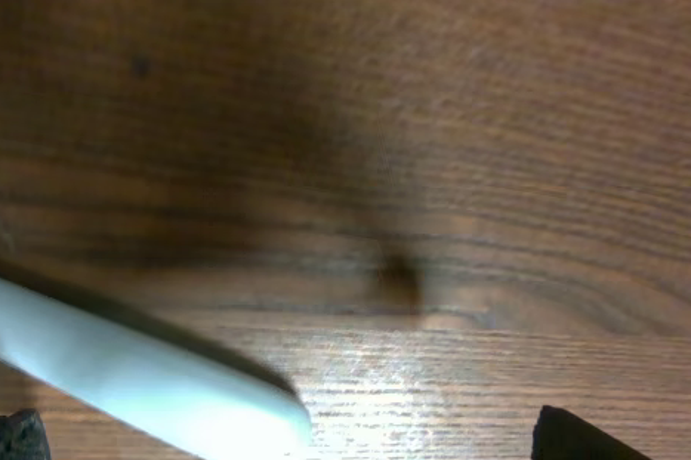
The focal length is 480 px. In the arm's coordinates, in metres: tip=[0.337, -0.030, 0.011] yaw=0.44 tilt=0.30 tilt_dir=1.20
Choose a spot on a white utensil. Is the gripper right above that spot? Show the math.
White utensil: pixel (212, 410)
Where the gripper would land: (260, 393)
Gap right in the picture: about -0.012 m
Gap up in the picture: about -0.003 m
Picture right, in the arm's axes = (cos(yaw), sin(yaw)) = (cos(0.44), sin(0.44)) = (0.905, 0.426)
Picture up, in the arm's axes = (-sin(yaw), cos(yaw)) = (-0.426, 0.905)
Move = gap right * picture right + gap up * picture up = -0.012 * (0.905, 0.426) + (-0.003) * (-0.426, 0.905) = (-0.010, -0.008) m
New position = tip + move = (0.337, -0.030) + (-0.010, -0.008) = (0.327, -0.038) m
Distance to move = sqrt((-0.010)^2 + (-0.008)^2) = 0.013 m
Lined up (within 0.02 m)? 0.013 < 0.02, so yes
